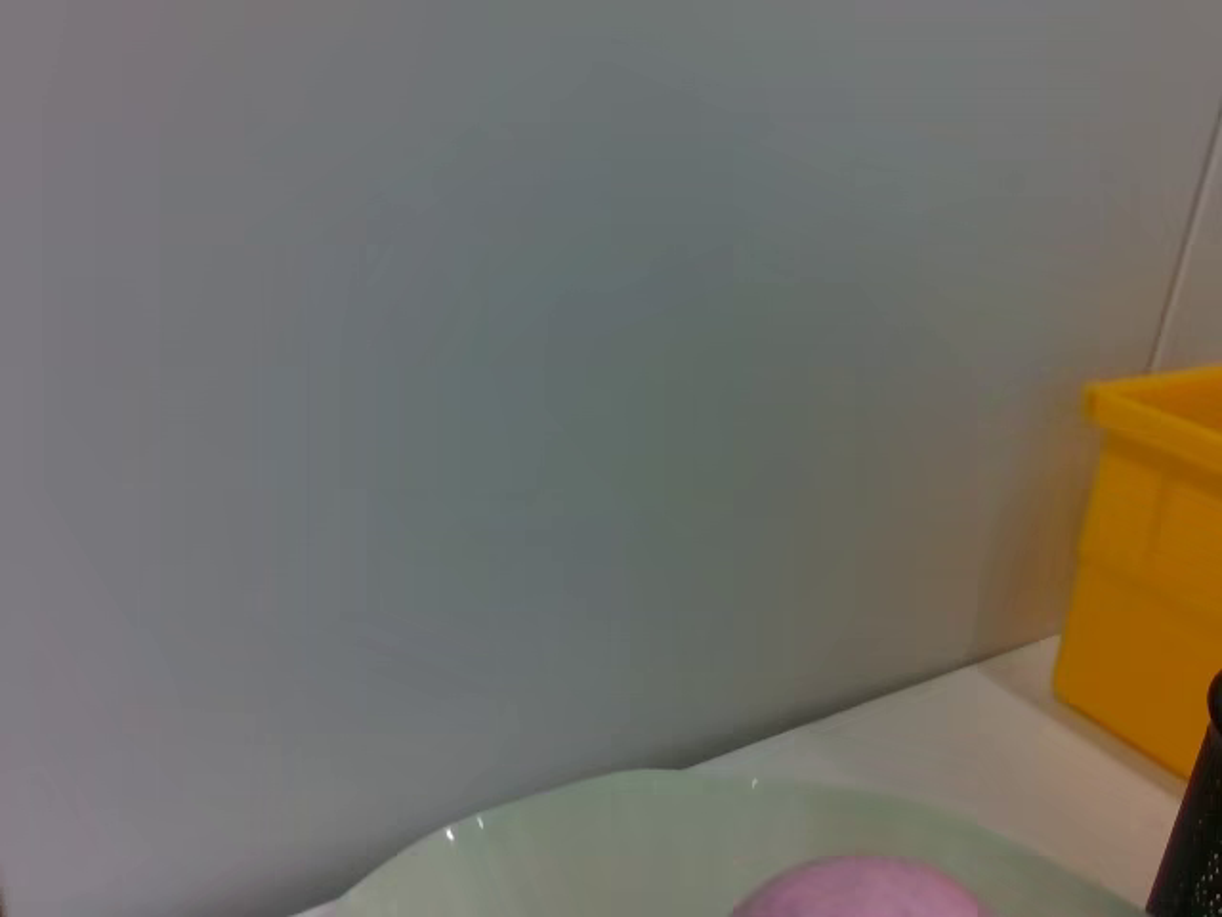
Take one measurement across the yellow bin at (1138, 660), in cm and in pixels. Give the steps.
Actual span: about 12.7 cm
Opposite edges: (1130, 739), (1172, 373)
Span in the image = sqrt((1172 - 1130)^2 + (739 - 373)^2) = 368 px
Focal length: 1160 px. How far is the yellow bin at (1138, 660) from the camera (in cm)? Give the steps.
Distance from the camera = focal length * actual span / span in the image = 1160 * 12.7 / 368 = 40.0 cm
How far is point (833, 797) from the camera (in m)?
0.281
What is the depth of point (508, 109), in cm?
26.2
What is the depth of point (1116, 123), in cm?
37.7
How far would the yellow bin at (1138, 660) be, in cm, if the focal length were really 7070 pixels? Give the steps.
Distance from the camera = focal length * actual span / span in the image = 7070 * 12.7 / 368 = 244.0 cm
